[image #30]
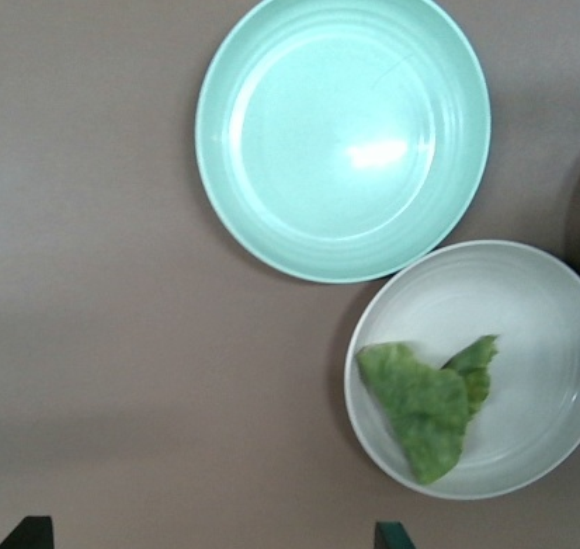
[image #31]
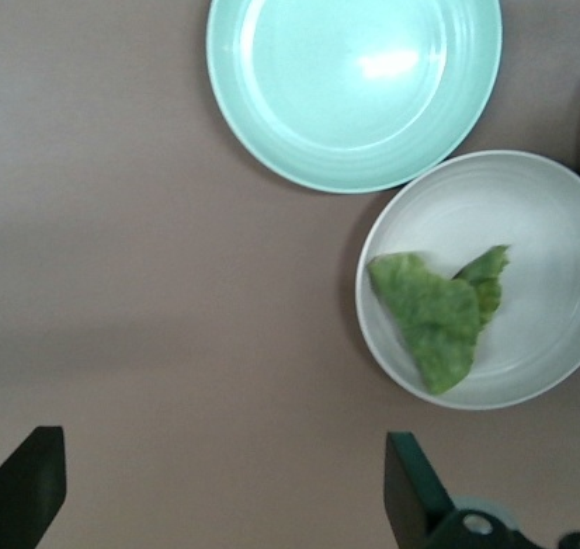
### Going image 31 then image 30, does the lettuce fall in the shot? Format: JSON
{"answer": "yes"}

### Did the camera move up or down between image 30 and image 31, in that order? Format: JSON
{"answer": "down"}

